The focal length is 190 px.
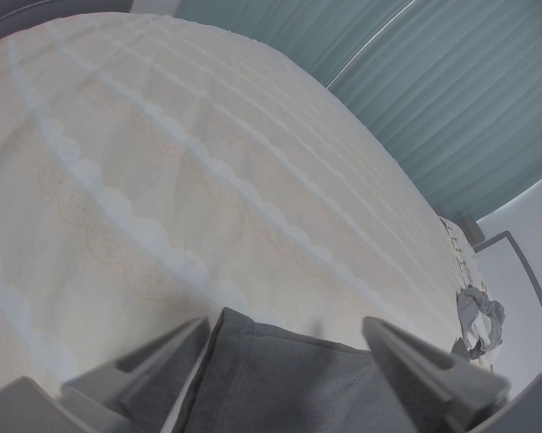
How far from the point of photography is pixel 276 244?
0.140m

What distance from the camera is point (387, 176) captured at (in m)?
0.520

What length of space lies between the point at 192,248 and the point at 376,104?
59.46 inches

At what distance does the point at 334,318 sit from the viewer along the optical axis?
13.1cm

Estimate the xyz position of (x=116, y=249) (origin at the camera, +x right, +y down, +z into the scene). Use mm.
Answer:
(-80, 16, 81)

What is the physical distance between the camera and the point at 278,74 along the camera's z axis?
467mm

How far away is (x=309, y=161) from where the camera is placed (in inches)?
9.65

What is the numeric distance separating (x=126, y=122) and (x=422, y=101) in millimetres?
1590

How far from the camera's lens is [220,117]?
18.8 cm

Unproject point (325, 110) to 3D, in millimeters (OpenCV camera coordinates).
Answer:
(157, -317, 503)

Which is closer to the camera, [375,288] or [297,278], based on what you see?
[297,278]

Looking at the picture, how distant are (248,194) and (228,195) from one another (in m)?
0.018

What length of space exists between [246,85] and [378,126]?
130.3cm

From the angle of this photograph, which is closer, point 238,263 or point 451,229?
point 238,263

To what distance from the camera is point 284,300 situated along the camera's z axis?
0.386 ft

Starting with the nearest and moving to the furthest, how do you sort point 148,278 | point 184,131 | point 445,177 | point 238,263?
point 148,278 < point 238,263 < point 184,131 < point 445,177

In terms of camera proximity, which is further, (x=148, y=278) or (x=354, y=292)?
(x=354, y=292)

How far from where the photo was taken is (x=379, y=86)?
1.021 metres

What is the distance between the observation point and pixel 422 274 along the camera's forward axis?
29.2cm

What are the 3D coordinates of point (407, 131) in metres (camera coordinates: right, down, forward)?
(0.982, -0.643, 1.111)

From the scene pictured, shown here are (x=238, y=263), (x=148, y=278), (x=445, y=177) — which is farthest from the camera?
(x=445, y=177)

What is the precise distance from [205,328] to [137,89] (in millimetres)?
216

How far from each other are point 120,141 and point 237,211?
101mm
